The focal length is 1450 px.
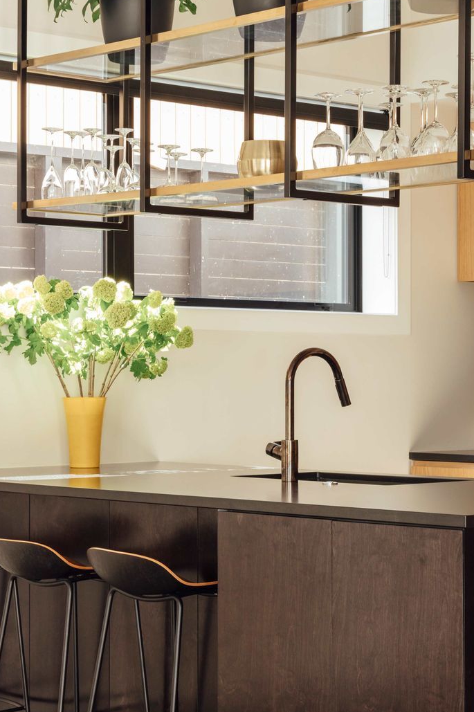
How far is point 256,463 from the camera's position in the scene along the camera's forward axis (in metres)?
6.38

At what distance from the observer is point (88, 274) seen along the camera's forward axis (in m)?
5.91

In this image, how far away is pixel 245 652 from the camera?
3.86 m

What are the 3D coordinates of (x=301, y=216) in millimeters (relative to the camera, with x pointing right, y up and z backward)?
(302, 652, -6823)

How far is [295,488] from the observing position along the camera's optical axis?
424cm

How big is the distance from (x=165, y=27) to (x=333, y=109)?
78 cm

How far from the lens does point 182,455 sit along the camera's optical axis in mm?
6024

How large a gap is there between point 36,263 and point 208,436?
103cm

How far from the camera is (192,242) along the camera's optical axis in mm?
6272

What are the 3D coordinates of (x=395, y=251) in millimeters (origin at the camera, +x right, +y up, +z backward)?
(754, 497, -6904)

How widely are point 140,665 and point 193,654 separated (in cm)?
22

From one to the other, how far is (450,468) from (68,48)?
8.64 feet

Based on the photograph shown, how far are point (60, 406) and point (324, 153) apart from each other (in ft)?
6.14

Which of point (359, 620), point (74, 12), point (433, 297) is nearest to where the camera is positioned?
point (359, 620)

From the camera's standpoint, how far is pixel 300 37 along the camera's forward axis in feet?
14.2

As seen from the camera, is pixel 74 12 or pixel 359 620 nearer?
pixel 359 620

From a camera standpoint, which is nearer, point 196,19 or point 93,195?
point 93,195

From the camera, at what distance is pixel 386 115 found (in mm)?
4222

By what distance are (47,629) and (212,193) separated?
1.59 metres

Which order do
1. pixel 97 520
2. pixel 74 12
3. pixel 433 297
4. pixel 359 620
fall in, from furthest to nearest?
1. pixel 433 297
2. pixel 74 12
3. pixel 97 520
4. pixel 359 620

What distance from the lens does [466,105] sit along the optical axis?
3.83m

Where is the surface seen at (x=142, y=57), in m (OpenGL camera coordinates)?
(-0.31, 0.96, -4.71)

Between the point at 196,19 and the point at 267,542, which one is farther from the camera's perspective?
the point at 196,19
